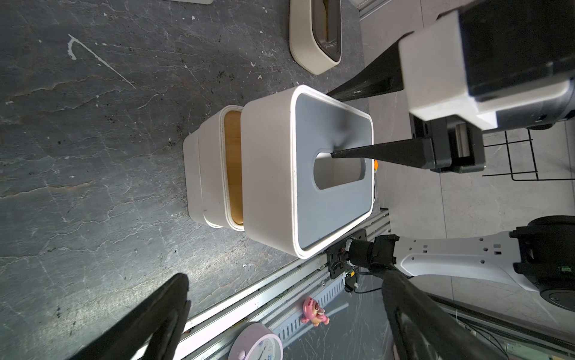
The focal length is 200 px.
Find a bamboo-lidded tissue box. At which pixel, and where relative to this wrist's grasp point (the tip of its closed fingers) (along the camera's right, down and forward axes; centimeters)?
(211, 168), offset (-7.9, -5.4, 11.9)

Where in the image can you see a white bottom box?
[192, 174]

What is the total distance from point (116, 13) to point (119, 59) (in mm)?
52

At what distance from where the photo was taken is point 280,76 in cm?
42.3

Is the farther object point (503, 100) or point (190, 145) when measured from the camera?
point (190, 145)

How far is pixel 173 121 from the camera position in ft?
0.909

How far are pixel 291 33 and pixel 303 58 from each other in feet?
0.179

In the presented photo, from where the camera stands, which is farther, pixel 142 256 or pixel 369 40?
pixel 369 40

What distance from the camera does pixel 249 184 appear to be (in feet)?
0.534

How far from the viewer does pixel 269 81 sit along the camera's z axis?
15.83 inches

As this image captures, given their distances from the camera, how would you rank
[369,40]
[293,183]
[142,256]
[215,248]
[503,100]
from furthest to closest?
[369,40]
[215,248]
[142,256]
[293,183]
[503,100]

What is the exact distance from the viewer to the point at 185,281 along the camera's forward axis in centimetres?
9.4

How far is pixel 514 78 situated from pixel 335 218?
0.137m

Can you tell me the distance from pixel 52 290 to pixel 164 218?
107mm

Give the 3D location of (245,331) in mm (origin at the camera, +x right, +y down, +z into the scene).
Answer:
(-64, 231, 312)

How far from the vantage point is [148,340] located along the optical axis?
7.8 cm

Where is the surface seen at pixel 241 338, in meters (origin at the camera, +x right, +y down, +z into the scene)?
(-0.067, 0.234, 0.303)

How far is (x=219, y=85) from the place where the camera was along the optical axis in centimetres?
32.8

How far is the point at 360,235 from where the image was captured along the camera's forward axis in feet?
1.920
